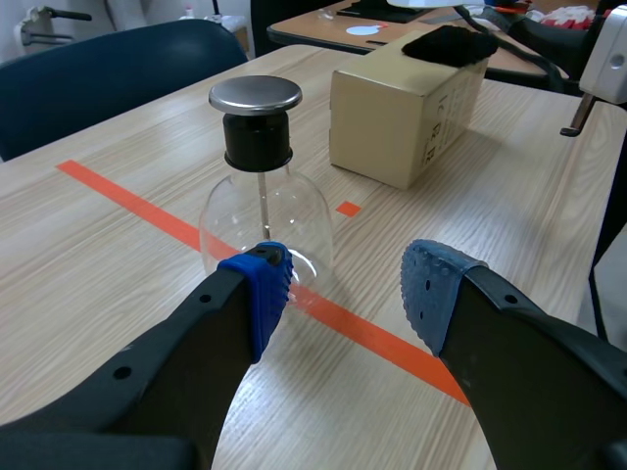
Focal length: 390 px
As seen in the photo, which lies farther from the camera: the spot at pixel column 184, row 343 or the spot at pixel column 239, row 185? the spot at pixel column 239, row 185
As seen in the photo, which lies farther from the camera: the spot at pixel column 536, row 314 or the spot at pixel column 349, row 286? the spot at pixel column 349, row 286
As seen in the photo, which lies farther from the camera: the spot at pixel column 343, row 191 or the spot at pixel column 350, row 308? the spot at pixel column 343, row 191
From this vantage point, how far off is the spot at pixel column 518, row 215? 366mm
Tell me the distance between the spot at pixel column 239, row 185 and the spot at pixel column 349, row 286. 126mm
